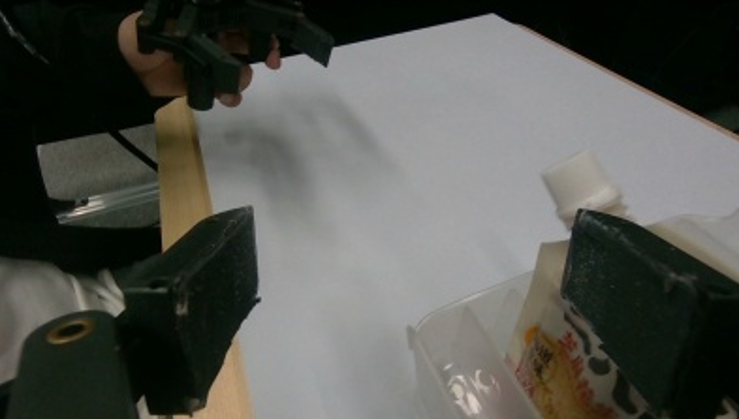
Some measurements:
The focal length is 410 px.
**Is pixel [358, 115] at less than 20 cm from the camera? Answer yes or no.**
No.

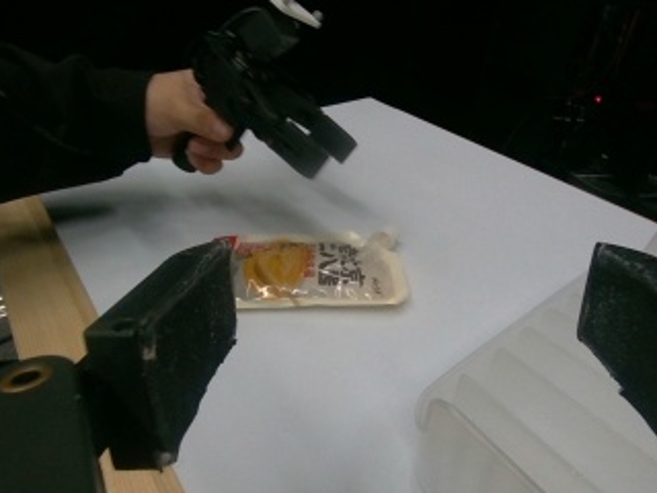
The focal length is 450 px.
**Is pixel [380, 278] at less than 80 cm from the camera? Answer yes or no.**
Yes.

